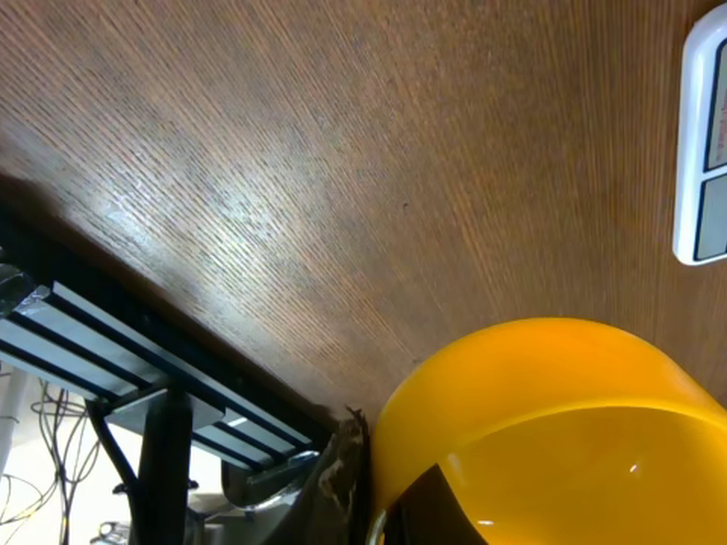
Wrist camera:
From where the picture was taken, the point at <314, 445> is about 35.3 cm away.
Between the point at <605, 283> and the point at <524, 397>, the one that comes first in depth is the point at <524, 397>.
A string stretched from the point at <544, 230> to the point at <605, 283> would measure 7.8 cm.
The image puts the point at <367, 488> at a depth of 7.1 cm.
Measured in 3D, the distance from the point at <367, 488> to the point at <611, 74> is 19.1 cm.
The point at <611, 74> sits 19.1 cm from the camera.
Depth-wise, of the point at <544, 230> and the point at <18, 46>, the nearer is the point at <18, 46>.
The point at <18, 46> and the point at <524, 397> sit about 17.6 cm from each other.
